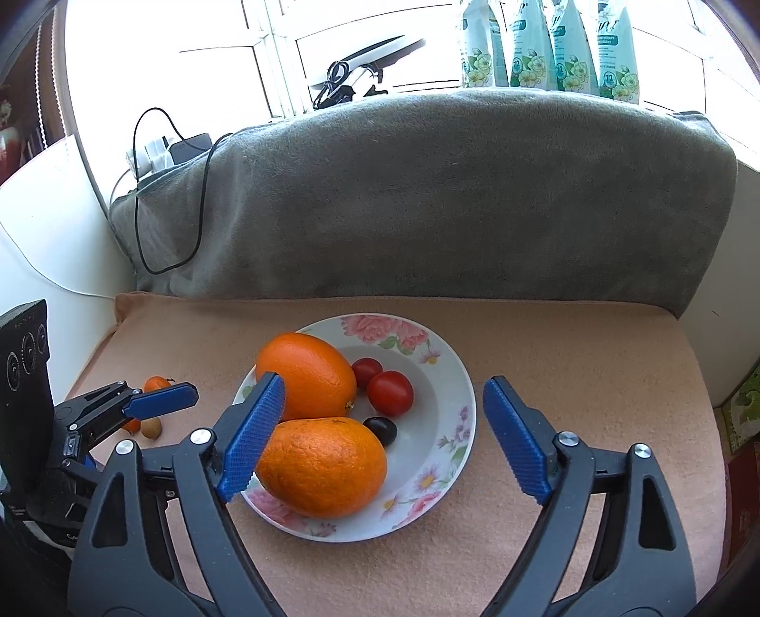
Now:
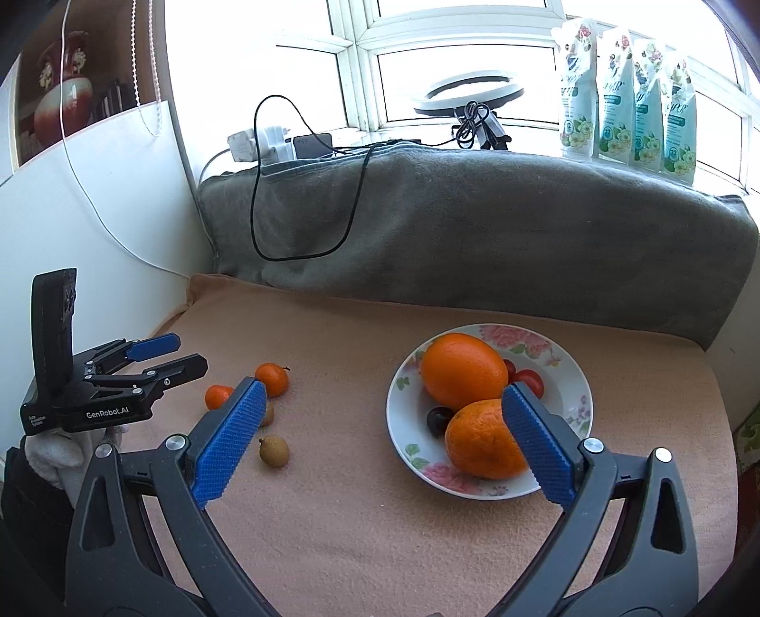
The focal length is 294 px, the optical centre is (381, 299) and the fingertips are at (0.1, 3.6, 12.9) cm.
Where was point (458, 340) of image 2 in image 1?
[285, 342]
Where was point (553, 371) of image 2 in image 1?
[430, 370]
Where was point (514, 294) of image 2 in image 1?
[386, 274]
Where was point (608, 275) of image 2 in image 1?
[507, 232]
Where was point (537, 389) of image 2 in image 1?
[403, 397]
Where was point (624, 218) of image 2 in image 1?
[512, 148]
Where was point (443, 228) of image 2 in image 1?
[276, 210]
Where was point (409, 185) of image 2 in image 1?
[240, 171]
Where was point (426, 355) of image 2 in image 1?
[261, 361]
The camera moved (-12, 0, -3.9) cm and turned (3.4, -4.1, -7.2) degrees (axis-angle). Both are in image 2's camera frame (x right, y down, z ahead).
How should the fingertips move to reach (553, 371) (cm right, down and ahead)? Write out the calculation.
Match in image 1: (430, 370)
Lens distortion: too large to triangulate
Depth by eye ≈ 23.5 cm
Right of the camera ≈ 16.1 cm
Down from the camera ≈ 6.8 cm
From the fingertips = (right, down, depth) − fingertips = (16.1, 6.8, 23.5) − (0.1, 3.6, 12.9) = (16.0, 3.2, 10.6) cm
If I closed now, would that point be between the fingertips? no
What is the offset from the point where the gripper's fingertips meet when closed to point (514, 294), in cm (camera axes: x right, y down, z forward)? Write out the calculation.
Match in image 1: (386, 274)
Lens distortion: too large to triangulate
Depth by eye ≈ 29.9 cm
Right of the camera ≈ 14.6 cm
Down from the camera ≈ -0.6 cm
From the fingertips = (right, down, depth) − fingertips = (14.6, -0.6, 29.9) − (0.1, 3.6, 12.9) = (14.5, -4.2, 17.0) cm
If I closed now, would that point be between the fingertips? no
